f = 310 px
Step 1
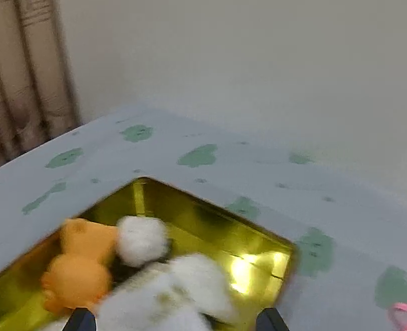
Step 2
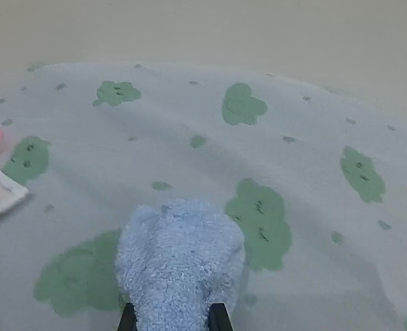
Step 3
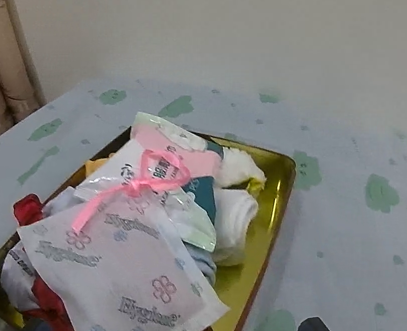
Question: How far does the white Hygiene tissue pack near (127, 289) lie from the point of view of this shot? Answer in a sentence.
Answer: Seen from the camera, the white Hygiene tissue pack near (127, 289) lies at a depth of 13.2 cm.

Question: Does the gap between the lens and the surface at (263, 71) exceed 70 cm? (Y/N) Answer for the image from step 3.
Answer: N.

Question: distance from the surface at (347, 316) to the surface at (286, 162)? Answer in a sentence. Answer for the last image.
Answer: The direct distance between the surface at (347, 316) and the surface at (286, 162) works out to 12.7 cm.

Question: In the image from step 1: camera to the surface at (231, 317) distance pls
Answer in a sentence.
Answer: From the lens, the surface at (231, 317) is about 20.8 cm away.

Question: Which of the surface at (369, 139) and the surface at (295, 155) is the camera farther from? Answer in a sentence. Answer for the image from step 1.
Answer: Between the surface at (369, 139) and the surface at (295, 155), the greater distance from the camera belongs to the surface at (295, 155).

